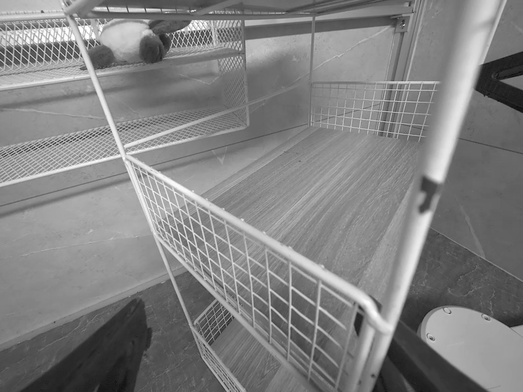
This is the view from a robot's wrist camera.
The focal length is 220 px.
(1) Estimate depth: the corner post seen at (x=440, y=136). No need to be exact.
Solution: about 4 cm
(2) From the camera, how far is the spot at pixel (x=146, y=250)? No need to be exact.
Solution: about 44 cm
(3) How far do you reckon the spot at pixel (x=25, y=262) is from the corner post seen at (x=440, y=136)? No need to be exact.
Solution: about 54 cm
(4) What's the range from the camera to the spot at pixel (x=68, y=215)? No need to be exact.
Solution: about 35 cm
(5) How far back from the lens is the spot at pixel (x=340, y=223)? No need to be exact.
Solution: about 18 cm
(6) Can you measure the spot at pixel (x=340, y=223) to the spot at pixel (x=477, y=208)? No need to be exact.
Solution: about 51 cm
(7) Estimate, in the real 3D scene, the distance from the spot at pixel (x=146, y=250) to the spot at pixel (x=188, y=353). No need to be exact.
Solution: about 20 cm
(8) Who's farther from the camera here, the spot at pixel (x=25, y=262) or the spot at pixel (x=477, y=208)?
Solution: the spot at pixel (x=477, y=208)
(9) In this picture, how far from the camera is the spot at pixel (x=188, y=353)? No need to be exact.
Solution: about 34 cm
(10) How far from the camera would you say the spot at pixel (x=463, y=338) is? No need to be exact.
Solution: about 30 cm
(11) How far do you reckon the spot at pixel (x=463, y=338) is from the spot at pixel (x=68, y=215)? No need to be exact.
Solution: about 59 cm
